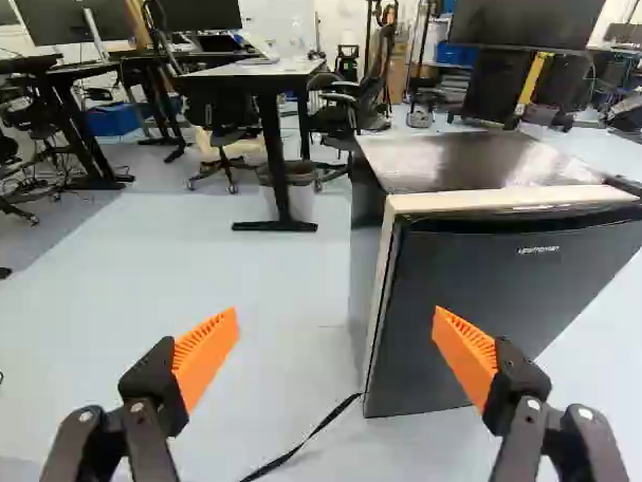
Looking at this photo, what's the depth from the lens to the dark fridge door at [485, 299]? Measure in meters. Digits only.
0.453

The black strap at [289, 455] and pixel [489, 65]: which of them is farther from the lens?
pixel [489, 65]

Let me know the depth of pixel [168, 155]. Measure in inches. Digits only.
111.8

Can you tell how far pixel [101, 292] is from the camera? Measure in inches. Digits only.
52.5

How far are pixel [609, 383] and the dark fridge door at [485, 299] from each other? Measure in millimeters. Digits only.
975

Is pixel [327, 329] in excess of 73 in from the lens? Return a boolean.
false

